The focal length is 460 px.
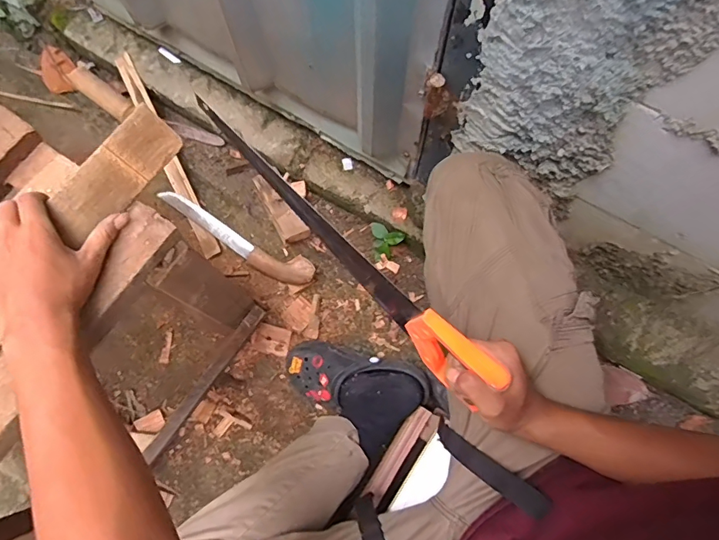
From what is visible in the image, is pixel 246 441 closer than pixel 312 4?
No

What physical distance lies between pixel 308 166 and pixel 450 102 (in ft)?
1.248

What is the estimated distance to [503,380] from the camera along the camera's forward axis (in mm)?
426

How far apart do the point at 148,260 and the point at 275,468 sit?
34.3 centimetres

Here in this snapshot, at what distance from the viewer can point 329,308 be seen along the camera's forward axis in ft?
2.929

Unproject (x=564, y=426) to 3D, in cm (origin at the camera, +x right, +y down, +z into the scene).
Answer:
(19.5, 14.9, 43.6)

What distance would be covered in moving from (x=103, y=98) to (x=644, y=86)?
102.5 cm

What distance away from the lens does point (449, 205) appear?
0.537 m

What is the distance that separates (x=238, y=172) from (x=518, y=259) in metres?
0.681

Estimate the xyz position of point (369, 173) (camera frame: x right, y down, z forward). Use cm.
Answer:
(1.9, -19.0, 90.6)

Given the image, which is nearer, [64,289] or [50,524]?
[50,524]

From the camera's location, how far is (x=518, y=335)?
1.638ft

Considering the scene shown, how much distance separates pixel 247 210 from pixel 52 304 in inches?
23.49

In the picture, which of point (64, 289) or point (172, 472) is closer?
point (64, 289)

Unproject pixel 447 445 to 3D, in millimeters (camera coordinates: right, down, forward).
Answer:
(106, 210, 549)

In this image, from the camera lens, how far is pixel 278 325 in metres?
0.873

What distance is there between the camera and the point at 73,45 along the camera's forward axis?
1.032 metres

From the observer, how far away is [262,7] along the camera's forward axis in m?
0.657

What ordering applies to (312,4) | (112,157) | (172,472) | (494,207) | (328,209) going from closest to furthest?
(112,157)
(494,207)
(312,4)
(172,472)
(328,209)

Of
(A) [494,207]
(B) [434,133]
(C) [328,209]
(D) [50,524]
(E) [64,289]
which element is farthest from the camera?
(C) [328,209]

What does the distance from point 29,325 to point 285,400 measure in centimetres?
52.2

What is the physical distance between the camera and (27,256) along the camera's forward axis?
39.7 cm

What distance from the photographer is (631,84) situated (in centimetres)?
45.3
